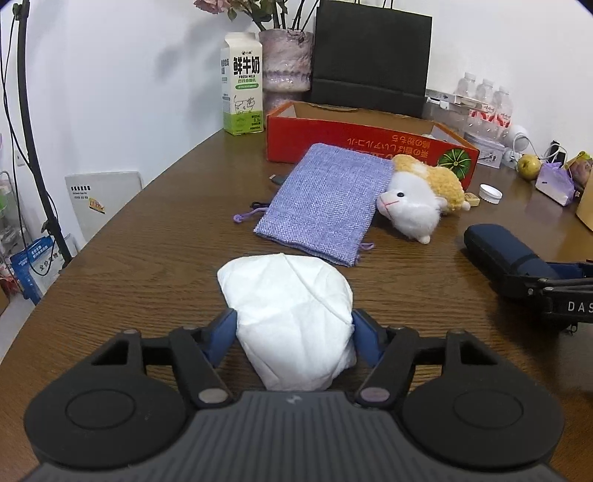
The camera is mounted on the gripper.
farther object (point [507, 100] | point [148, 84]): point [148, 84]
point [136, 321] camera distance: 6.3 inches
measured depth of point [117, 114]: 26.5 inches
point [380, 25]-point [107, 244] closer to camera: point [107, 244]
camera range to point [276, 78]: 20.0 inches
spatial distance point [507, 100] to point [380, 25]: 16.7 inches
